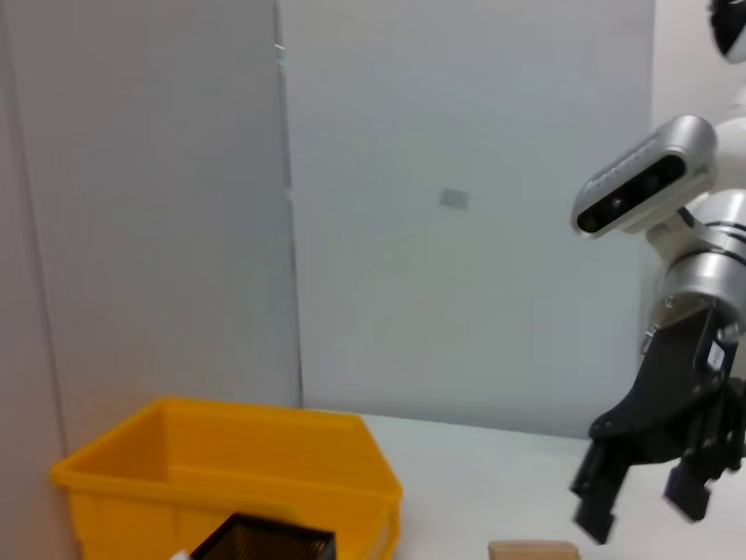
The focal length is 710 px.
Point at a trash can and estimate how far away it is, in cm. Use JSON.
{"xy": [234, 478], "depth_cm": 60.5}
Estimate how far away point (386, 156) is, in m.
0.808
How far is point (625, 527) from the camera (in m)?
0.618
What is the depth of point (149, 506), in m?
0.483
